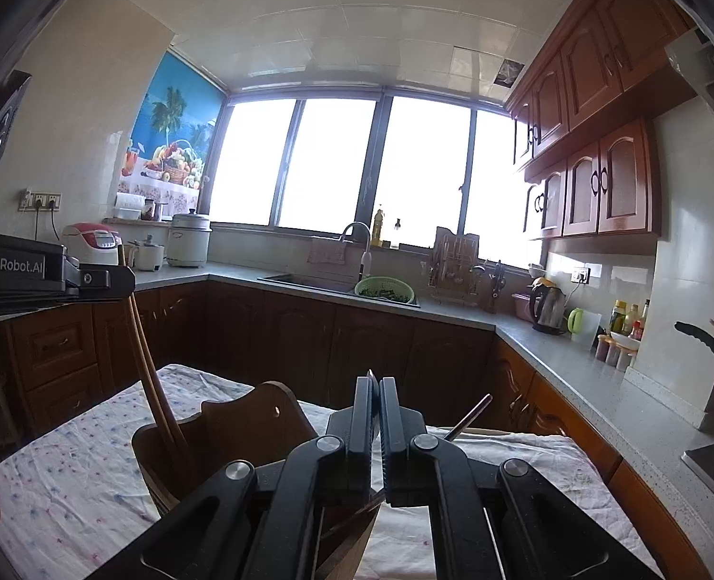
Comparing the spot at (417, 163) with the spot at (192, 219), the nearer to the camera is the spot at (192, 219).
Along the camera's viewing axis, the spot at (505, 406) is 89 cm out.
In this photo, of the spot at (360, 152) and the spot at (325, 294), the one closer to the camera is the spot at (325, 294).
